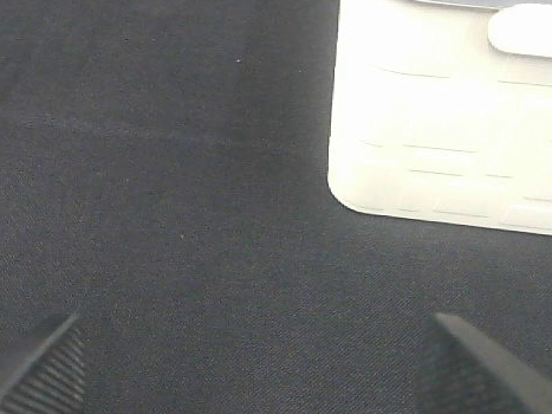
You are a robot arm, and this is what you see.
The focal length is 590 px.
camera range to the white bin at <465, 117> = 355 mm
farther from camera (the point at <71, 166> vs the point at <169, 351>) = the point at <71, 166>
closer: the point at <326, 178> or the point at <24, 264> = the point at <24, 264>
